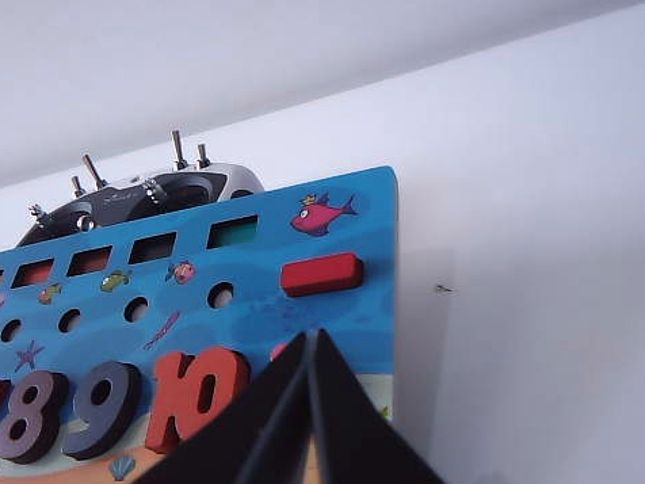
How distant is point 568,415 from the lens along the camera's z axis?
21.0 centimetres

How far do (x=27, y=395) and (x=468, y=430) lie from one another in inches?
7.17

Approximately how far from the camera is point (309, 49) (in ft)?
1.755

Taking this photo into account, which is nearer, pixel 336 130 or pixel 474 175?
pixel 474 175

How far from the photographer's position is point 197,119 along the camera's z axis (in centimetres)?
60.1

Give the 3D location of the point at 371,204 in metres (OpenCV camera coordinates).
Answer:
(0.020, -0.015, 0.248)

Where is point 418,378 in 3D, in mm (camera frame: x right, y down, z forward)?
(39, 55, 248)

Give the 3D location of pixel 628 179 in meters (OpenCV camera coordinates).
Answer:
(0.147, -0.030, 0.292)

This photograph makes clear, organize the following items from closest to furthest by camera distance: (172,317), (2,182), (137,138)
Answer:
(172,317)
(137,138)
(2,182)

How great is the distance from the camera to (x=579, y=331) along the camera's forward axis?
0.235m

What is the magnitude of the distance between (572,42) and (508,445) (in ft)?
1.068

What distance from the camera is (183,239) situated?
0.284 metres

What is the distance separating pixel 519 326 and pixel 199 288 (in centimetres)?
13.4

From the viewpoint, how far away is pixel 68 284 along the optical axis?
11.85 inches

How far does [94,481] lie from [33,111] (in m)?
0.493

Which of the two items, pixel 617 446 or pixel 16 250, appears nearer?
pixel 617 446

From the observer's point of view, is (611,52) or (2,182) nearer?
(611,52)

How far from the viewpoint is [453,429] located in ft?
0.733

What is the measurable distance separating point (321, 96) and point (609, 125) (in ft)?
0.938

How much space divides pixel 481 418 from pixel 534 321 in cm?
4.9

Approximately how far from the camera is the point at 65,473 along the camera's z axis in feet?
0.791

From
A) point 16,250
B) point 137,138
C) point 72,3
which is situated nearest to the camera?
point 16,250

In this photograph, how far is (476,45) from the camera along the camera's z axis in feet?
1.661
